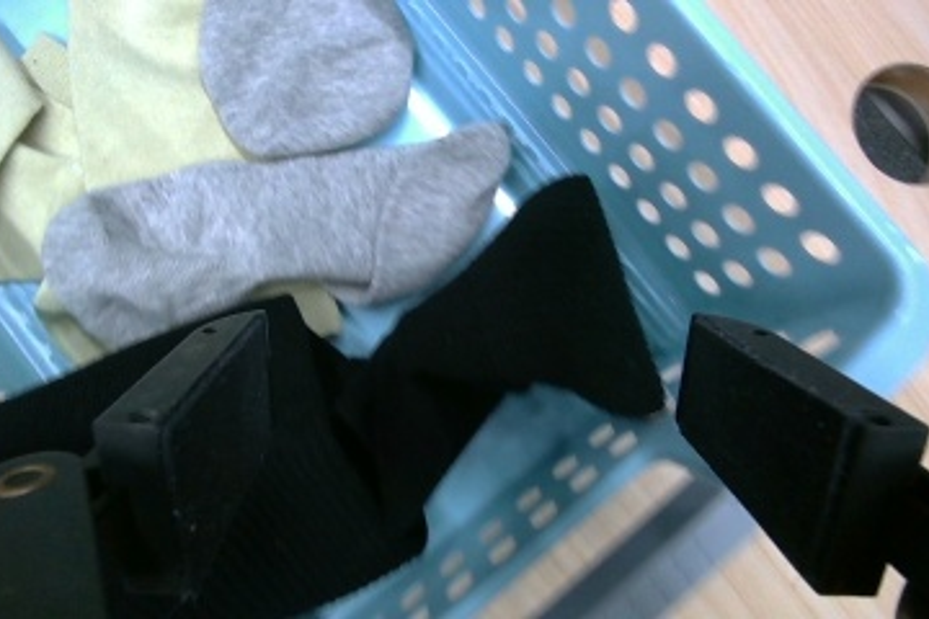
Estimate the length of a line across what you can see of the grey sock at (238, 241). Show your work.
Actual span ≈ 13.9 cm
Endpoints: (48, 274), (490, 199)
Span in the image = √((490 − 48)² + (274 − 199)²) = 448 px
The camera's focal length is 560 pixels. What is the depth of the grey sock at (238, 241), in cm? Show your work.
Distance from the camera = focal length × actual span / span in the image = 560 × 13.9 / 448 = 17.4 cm
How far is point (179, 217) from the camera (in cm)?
17.7
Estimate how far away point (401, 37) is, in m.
0.201
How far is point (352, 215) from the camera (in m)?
0.187
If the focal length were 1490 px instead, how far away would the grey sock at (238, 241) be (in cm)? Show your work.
Distance from the camera = focal length × actual span / span in the image = 1490 × 13.9 / 448 = 46.2 cm
